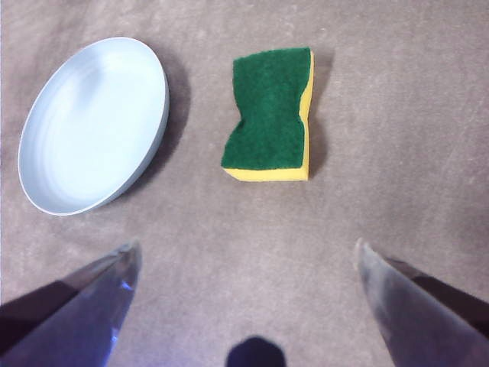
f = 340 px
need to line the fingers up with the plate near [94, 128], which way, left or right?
Left, that's it.
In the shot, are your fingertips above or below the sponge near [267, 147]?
In the shot, the fingertips are below the sponge near [267, 147].
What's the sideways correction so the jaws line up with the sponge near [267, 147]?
It's 1.3 cm right.
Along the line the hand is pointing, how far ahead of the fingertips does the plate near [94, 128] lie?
Estimated 26.3 cm.
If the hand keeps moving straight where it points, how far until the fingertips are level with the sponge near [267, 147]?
Around 13.5 cm to go.
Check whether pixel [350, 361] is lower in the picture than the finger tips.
Yes.
